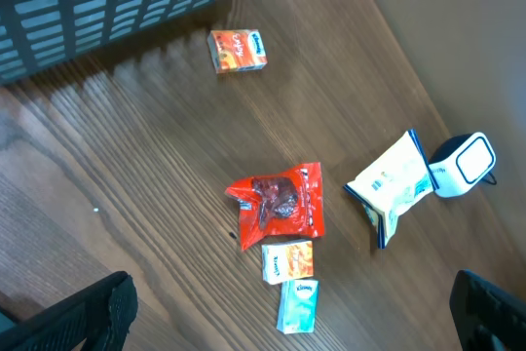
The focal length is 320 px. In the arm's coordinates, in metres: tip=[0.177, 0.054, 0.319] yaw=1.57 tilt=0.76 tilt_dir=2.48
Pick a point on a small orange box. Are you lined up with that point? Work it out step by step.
Small orange box: pixel (236, 45)
Spot straight below the gripper: (153, 230)
Offset right in the image ≈ 0.088 m
Offset up in the image ≈ 0.252 m
Image right, in the arm's axes = (cos(yaw), sin(yaw)) = (cos(1.57), sin(1.57)) = (0.001, 1.000)
Image up, in the arm's axes = (-sin(yaw), cos(yaw)) = (-1.000, 0.001)
Move = offset right × image right + offset up × image up = 0.088 × (0.001, 1.000) + 0.252 × (-1.000, 0.001) = (-0.252, 0.088) m
Goal = tip + move = (0.177, 0.054) + (-0.252, 0.088) = (-0.075, 0.142) m
Distance to move = √((-0.252)² + 0.088²) = 0.267 m
Lined up (within 0.02 m)? 0.267 ≥ 0.02, so no
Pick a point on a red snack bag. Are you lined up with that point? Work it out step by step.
Red snack bag: pixel (279, 198)
Spot straight below the gripper: (153, 230)
Offset right in the image ≈ 0.148 m
Offset up in the image ≈ 0.042 m
Image right, in the arm's axes = (cos(yaw), sin(yaw)) = (cos(1.57), sin(1.57)) = (0.001, 1.000)
Image up, in the arm's axes = (-sin(yaw), cos(yaw)) = (-1.000, 0.001)
Move = offset right × image right + offset up × image up = 0.148 × (0.001, 1.000) + 0.042 × (-1.000, 0.001) = (-0.042, 0.148) m
Goal = tip + move = (0.177, 0.054) + (-0.042, 0.148) = (0.135, 0.202) m
Distance to move = √((-0.042)² + 0.148²) = 0.154 m
Lined up (within 0.02 m)? 0.154 ≥ 0.02, so no
